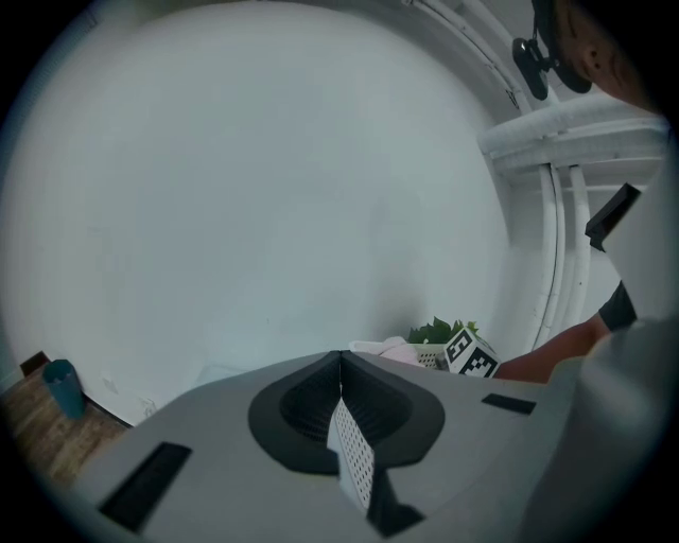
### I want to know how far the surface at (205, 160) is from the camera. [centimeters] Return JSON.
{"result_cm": 30.7}

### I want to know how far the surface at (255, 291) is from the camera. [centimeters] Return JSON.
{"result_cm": 40.4}

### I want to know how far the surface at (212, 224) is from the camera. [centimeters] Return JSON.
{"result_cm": 34.5}

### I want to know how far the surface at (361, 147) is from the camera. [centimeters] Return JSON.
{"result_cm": 42.9}

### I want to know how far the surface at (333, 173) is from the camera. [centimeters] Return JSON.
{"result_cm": 41.9}

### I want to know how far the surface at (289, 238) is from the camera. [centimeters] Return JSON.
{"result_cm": 41.2}

